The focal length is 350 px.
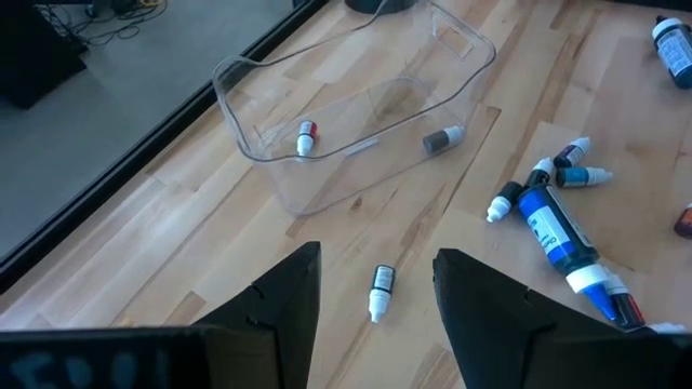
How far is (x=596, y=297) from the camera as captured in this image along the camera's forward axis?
10.73 inches

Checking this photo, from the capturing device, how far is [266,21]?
7.653ft

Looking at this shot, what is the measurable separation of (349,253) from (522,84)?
0.311m

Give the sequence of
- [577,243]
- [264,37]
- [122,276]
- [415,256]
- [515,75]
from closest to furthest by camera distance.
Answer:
1. [577,243]
2. [415,256]
3. [122,276]
4. [515,75]
5. [264,37]

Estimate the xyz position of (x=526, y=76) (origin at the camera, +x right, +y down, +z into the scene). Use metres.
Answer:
(0.229, -0.158, 0.449)

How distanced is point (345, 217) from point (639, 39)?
46.1cm

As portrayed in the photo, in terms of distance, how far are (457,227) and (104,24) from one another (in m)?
3.301

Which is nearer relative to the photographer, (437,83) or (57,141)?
(437,83)

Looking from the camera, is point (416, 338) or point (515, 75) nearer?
point (416, 338)

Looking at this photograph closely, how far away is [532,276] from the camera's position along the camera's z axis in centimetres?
30.7

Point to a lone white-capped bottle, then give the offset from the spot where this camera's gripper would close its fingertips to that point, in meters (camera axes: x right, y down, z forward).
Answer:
[381, 292], offset (0.017, 0.062, 0.191)

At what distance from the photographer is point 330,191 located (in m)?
0.388

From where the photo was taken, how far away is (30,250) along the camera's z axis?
38.1cm

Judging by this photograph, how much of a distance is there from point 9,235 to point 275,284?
218.2 centimetres

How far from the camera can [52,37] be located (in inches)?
80.76

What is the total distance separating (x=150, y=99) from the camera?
79.74 inches

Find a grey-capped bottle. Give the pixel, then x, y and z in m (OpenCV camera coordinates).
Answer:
[442,137], at (0.104, -0.067, 0.388)

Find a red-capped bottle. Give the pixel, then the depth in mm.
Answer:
(306, 136), 417 mm

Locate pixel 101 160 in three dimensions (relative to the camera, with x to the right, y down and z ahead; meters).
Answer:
(-1.286, -0.196, 1.798)

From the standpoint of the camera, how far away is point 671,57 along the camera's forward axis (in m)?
0.404

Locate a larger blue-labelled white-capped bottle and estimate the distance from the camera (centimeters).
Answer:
(551, 226), 29.8 centimeters
